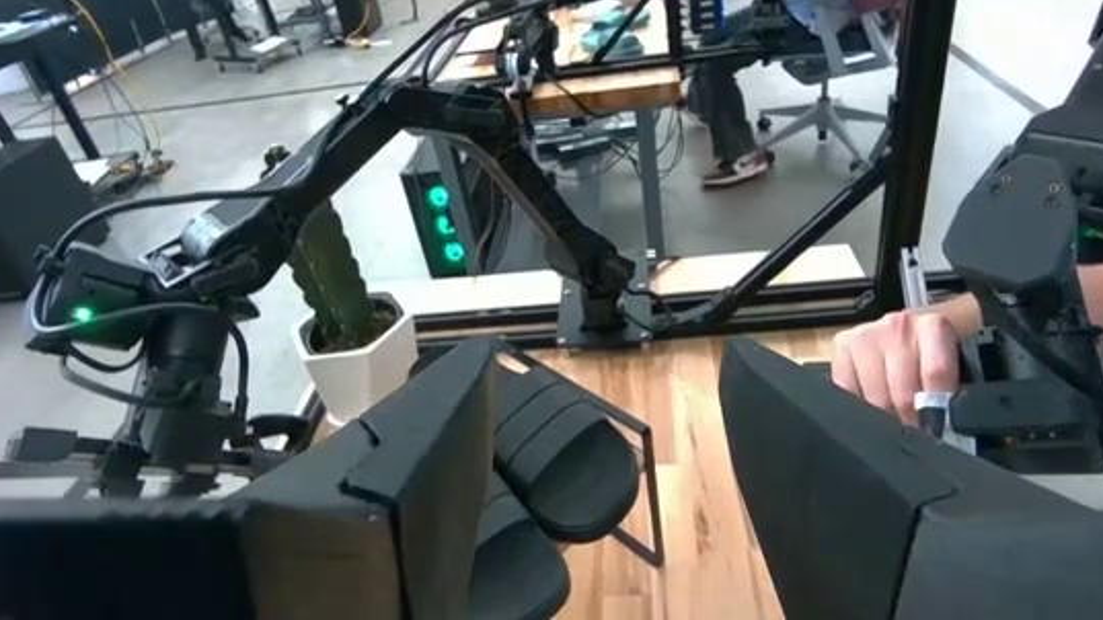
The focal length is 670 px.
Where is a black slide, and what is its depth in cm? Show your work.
Position in the image: (563, 454)
Endpoints: (510, 488), (600, 413)
Size in the image = sqrt((600 - 510)^2 + (488 - 413)^2) = 117 px
True size ≈ 9.1 cm
Depth = focal length * true size / size in the image = 670 * 9.1 / 117 = 52.1 cm
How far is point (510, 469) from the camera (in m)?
0.50
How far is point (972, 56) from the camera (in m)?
3.81
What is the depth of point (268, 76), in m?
5.59
